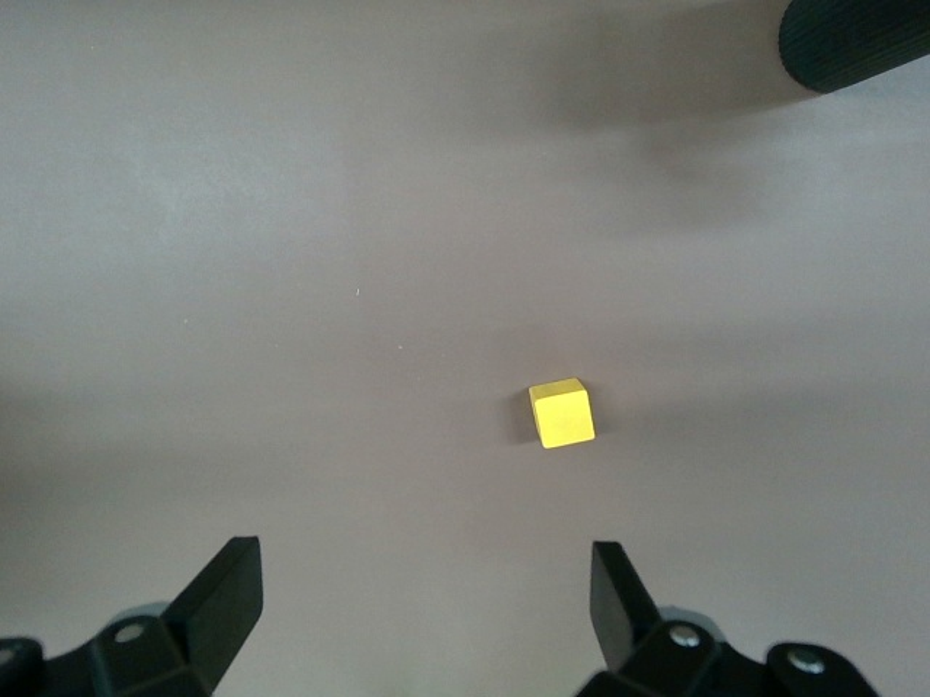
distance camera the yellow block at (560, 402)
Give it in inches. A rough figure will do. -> ~21 inches
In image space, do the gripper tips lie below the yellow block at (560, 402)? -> yes
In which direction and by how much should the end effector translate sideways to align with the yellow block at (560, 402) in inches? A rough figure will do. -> 4 inches to the right
